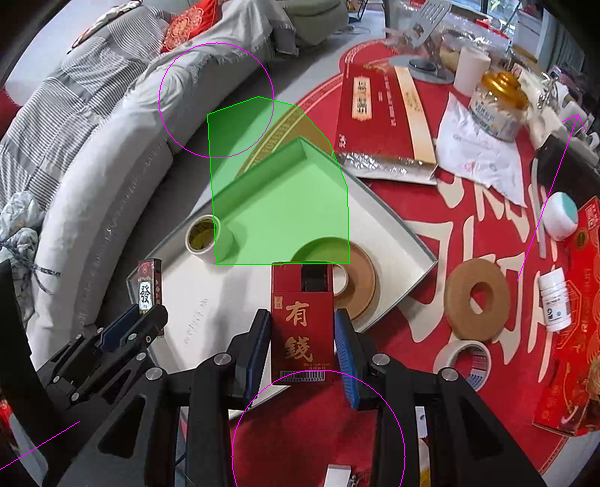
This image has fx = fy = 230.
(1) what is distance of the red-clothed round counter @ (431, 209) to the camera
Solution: ~22.6 cm
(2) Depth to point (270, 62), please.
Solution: ~115.6 cm
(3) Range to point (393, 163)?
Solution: ~23.3 cm
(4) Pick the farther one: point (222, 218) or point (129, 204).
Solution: point (129, 204)
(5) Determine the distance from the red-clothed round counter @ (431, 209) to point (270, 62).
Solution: ~162.0 cm
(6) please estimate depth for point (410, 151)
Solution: ~23.0 cm
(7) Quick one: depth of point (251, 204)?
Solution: ~26.8 cm
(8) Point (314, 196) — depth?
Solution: ~25.6 cm
